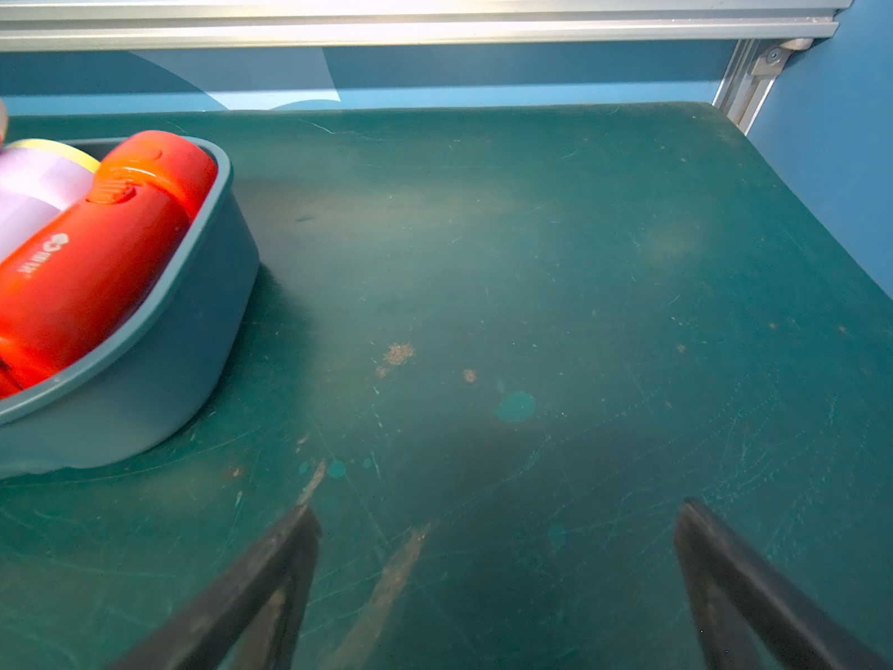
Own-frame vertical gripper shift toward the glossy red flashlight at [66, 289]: up
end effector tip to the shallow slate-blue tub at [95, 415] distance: 153 mm
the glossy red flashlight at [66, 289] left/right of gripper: left
